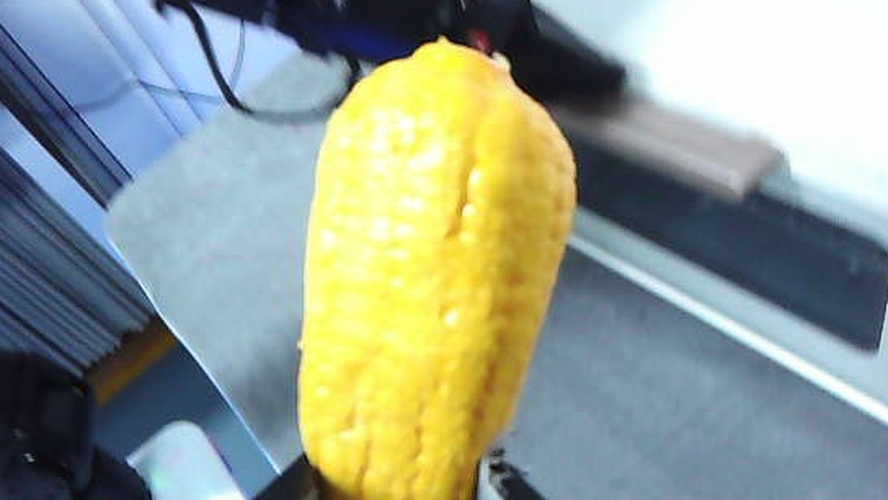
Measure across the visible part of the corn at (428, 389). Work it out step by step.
True size ≈ 3.6 cm
Edge pixels: (300, 372), (515, 401)
Size in pixels = √((515 - 300)² + (401 - 372)²) = 217 px
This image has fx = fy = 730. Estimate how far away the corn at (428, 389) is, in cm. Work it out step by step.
Depth = focal length · true size / size in pixels = 730 · 3.6 / 217 = 12.1 cm
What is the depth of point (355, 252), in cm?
11.2
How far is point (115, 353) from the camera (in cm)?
192.5
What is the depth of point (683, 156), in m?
0.31
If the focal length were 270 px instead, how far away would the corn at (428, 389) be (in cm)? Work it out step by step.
Depth = focal length · true size / size in pixels = 270 · 3.6 / 217 = 4.5 cm
